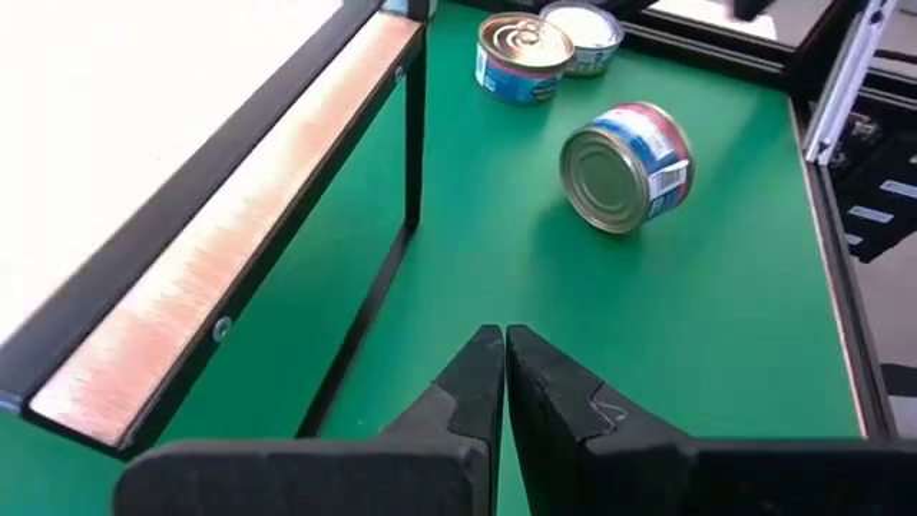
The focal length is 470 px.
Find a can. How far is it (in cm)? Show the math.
Pixel: (523, 45)
Opposite edges: (477, 38), (560, 77)
Apparent span = sqrt((560 - 477)^2 + (77 - 38)^2) = 92 px
Real span: about 7.9 cm
Distance from the camera = focal length * real span / apparent span = 470 * 7.9 / 92 = 40.4 cm
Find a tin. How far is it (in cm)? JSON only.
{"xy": [593, 29], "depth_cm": 45.0}
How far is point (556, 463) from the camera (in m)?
0.068
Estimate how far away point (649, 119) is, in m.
0.294
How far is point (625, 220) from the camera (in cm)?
31.8
